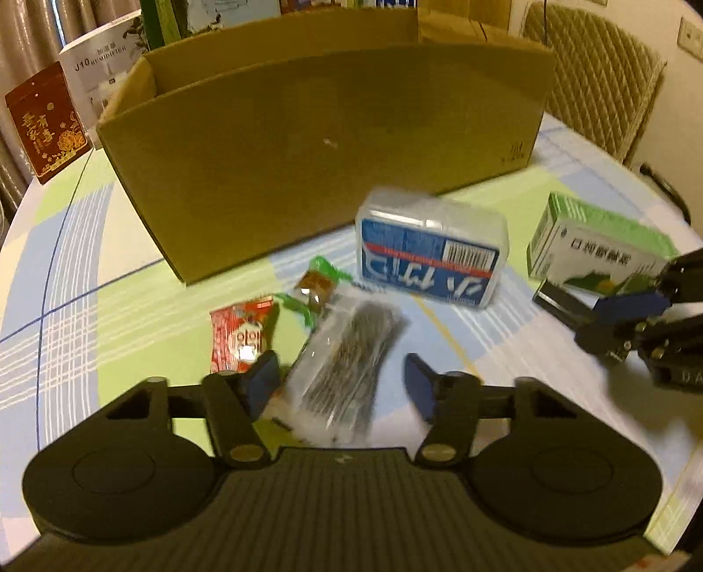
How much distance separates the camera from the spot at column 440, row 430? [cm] 6.9 centimetres
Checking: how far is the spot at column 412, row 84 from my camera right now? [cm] 16.9 centimetres
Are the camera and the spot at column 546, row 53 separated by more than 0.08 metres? Yep
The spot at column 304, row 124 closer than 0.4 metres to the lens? Yep
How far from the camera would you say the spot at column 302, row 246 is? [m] 0.234 metres
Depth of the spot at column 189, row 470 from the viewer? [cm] 5.1 centimetres
